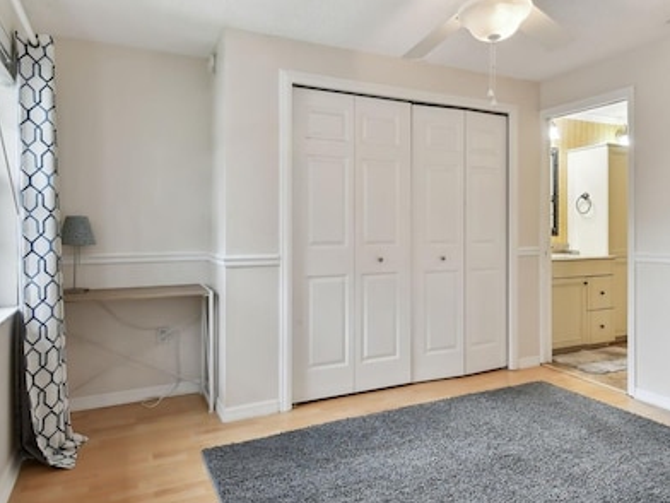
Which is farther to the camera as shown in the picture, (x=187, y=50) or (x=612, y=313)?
(x=612, y=313)

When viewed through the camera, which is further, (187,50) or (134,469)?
(187,50)

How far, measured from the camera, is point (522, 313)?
4.00 meters

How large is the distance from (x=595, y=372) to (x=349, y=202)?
240 cm

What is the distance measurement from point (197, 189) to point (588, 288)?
11.7 ft

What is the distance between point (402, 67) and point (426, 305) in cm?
173

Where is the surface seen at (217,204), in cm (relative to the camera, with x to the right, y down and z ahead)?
(-74, -31, 328)

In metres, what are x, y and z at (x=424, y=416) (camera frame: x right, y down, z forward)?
(0.56, 1.00, 3.02)

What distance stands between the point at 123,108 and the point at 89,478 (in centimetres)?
221

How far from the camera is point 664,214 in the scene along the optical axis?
3.02m

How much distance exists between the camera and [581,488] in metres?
2.12

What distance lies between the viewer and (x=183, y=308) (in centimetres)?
360

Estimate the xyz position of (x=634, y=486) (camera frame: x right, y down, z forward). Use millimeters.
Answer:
(1324, 1034, 2108)

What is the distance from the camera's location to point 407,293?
3.61m

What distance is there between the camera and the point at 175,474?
246cm

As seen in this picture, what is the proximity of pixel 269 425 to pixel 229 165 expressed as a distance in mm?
1567

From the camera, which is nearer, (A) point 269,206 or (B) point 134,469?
(B) point 134,469

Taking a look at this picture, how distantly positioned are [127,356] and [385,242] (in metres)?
1.90

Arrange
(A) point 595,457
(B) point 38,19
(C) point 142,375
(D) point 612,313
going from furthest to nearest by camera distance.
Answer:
(D) point 612,313 → (C) point 142,375 → (B) point 38,19 → (A) point 595,457

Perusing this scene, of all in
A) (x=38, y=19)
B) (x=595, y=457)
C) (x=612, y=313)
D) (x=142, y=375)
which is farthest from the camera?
(x=612, y=313)

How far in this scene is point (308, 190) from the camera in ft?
10.8

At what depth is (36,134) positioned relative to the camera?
2.66 m

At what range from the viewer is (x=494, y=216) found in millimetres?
3898
